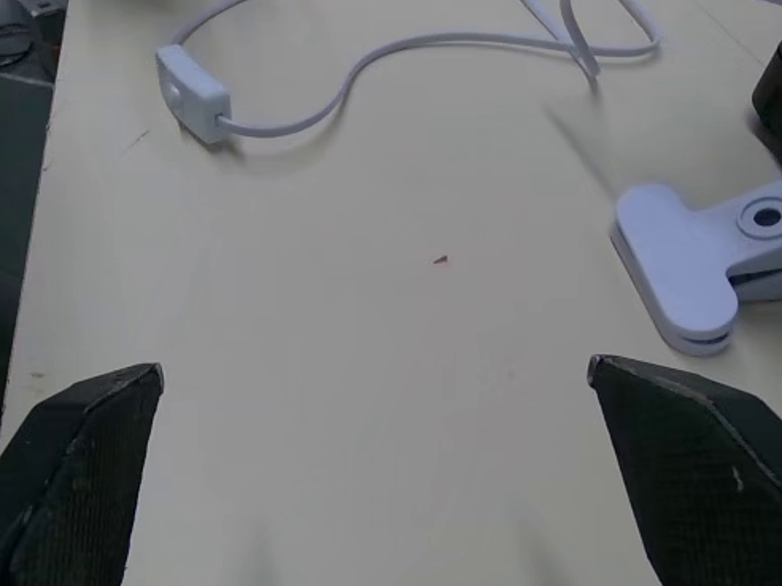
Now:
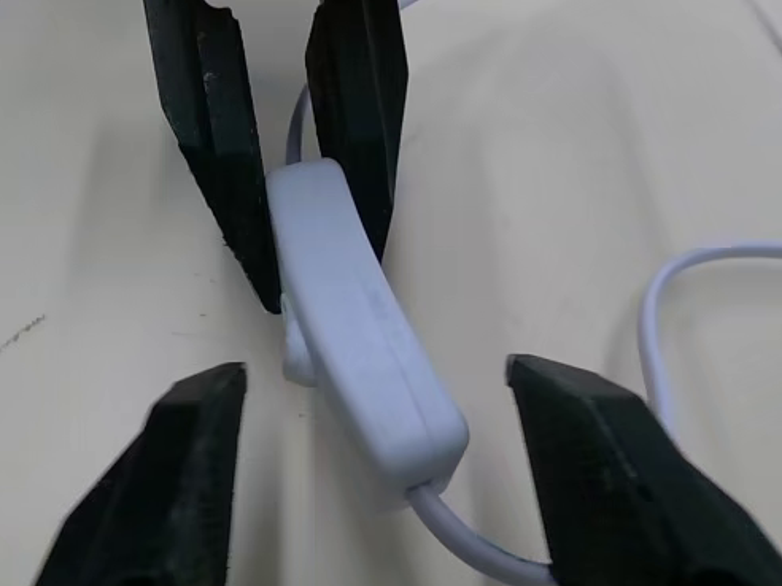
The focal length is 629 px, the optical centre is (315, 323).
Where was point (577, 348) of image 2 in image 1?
[414, 99]
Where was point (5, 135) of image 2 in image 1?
[92, 77]
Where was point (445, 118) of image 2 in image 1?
[324, 29]
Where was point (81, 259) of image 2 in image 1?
[153, 115]
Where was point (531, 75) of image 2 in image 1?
[366, 4]
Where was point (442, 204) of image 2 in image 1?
[332, 62]
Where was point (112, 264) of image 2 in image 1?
[169, 114]
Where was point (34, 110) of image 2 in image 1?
[103, 65]
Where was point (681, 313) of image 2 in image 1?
[464, 78]
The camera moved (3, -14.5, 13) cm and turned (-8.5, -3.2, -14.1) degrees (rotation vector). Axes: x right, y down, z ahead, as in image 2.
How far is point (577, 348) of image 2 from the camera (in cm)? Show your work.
Same point in image 1: (414, 99)
Lens distortion: small
Without the rotation = (414, 99) rotated by (8.5, 3.2, 14.1) degrees = (526, 23)
Parallax in y = 23 − 348 = -325 px
Pixels from centre = 23 − 323 = -300 px
Depth = (focal length × move down − pixels from centre × move ahead) / parallax = (629 × (-14.5) − (-300) × 13) / (-325) = (-9120.5 − (-3900)) / (-325) = -5220.5 / (-325) = 16.1 cm
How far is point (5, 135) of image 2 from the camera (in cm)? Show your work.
Same point in image 1: (92, 77)
Lens distortion: small
Without the rotation = (92, 77) rotated by (8.5, 3.2, 14.1) degrees = (197, -79)
Parallax in y = -79 − 135 = -214 px
Pixels from centre = -79 − 323 = -402 px
Depth = (focal length × move down − pixels from centre × move ahead) / parallax = (629 × (-14.5) − (-402) × 13) / (-214) = (-9120.5 − (-5226)) / (-214) = -3894.5 / (-214) = 18.2 cm
